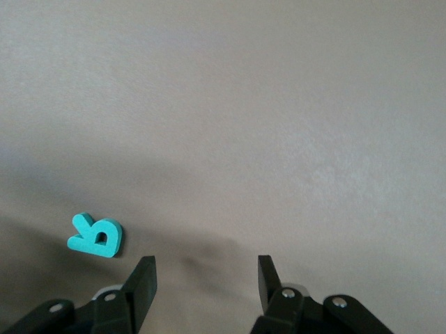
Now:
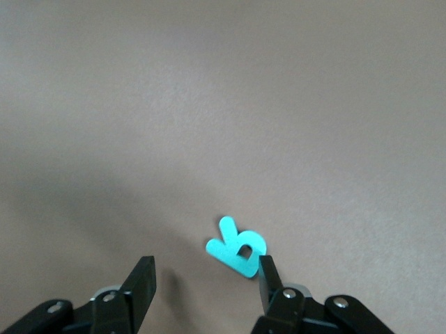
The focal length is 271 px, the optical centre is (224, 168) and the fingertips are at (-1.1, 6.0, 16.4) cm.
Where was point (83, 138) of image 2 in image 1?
out of view
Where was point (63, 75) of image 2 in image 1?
out of view
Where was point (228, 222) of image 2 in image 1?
[79, 218]
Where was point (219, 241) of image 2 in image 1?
[77, 236]
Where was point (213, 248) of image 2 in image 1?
[73, 243]
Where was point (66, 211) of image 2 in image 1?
out of view
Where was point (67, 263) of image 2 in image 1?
out of view
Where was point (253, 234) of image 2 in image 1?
[105, 223]
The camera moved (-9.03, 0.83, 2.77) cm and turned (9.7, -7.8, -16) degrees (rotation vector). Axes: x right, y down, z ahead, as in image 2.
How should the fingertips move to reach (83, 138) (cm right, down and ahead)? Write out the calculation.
In image 1: out of view, so can't triangulate
Depth ≈ 19.8 cm
Right of the camera = (x − centre x) × depth ÷ focal length = (83 − 224) × 19.8 ÷ 271 = -10.3 cm
Down from the camera = (y − centre y) × depth ÷ focal length = (138 − 168) × 19.8 ÷ 271 = -2.2 cm
From the fingertips = (right, down, depth) − fingertips = (-10.3, -2.2, 19.8) − (-1.1, 6.0, 16.4) = (-9.2, -8.2, 3.4) cm
Is that point where the fingertips would close? no
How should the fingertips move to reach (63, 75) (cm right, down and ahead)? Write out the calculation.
In image 1: out of view, so can't triangulate
Depth ≈ 20.9 cm
Right of the camera ≈ -12.6 cm
Down from the camera ≈ -7.3 cm
From the fingertips = (right, down, depth) − fingertips = (-12.6, -7.3, 20.9) − (-1.1, 6.0, 16.4) = (-11.5, -13.3, 4.5) cm
Is that point where the fingertips would close? no
